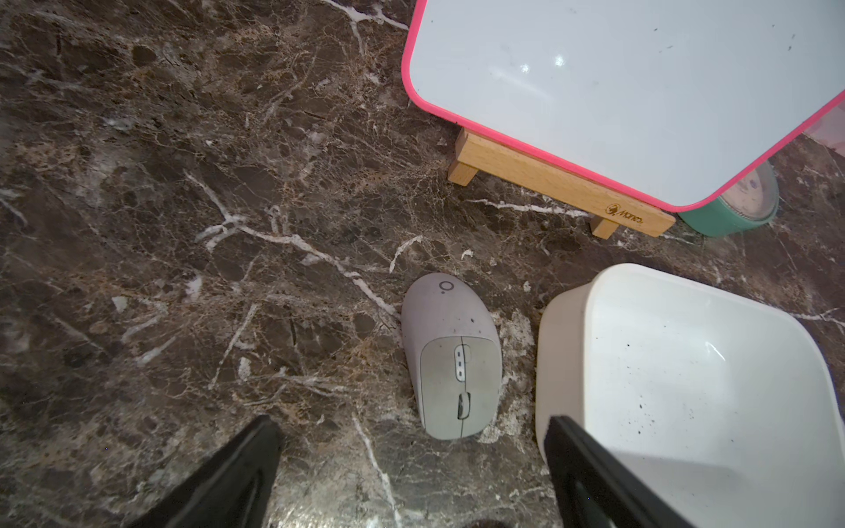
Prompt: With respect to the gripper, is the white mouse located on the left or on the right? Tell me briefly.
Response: Right for the white mouse.

